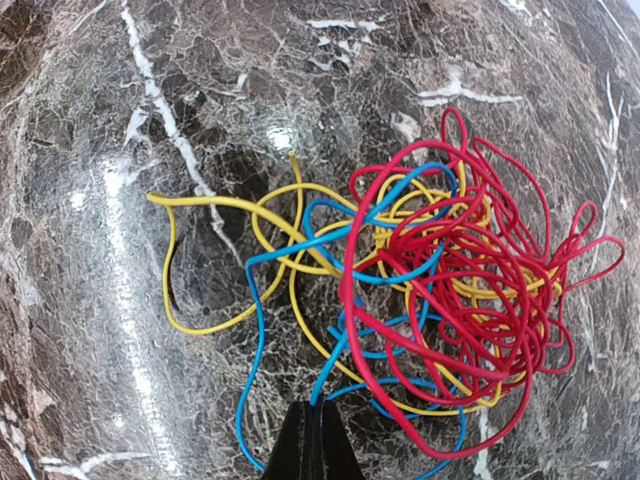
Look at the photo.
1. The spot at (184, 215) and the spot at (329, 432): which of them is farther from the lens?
The spot at (184, 215)
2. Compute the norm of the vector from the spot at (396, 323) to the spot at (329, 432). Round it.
7 cm
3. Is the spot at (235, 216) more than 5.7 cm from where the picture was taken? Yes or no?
Yes
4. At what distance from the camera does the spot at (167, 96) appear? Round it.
15 cm
